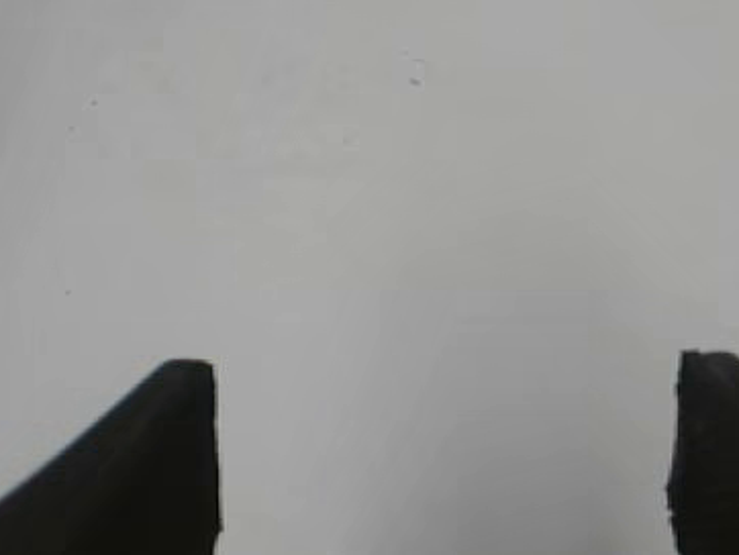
**Can you tell how far the surface at [727, 19] is from the camera? Report lengths in mm.**
486 millimetres

**Estimate how far from the lens the surface at [639, 207] is. Report lengths in mm.**
424 millimetres

**Looking at this photo, what's the depth of the surface at [207, 337]? Report lengths in mm.**
398 millimetres

**Determine the distance from the surface at [207, 337] to the surface at [727, 19]. Report lengths in mm.**
300 millimetres

**Pick the farther one: the surface at [337, 435] or the surface at [568, 68].**
The surface at [568, 68]

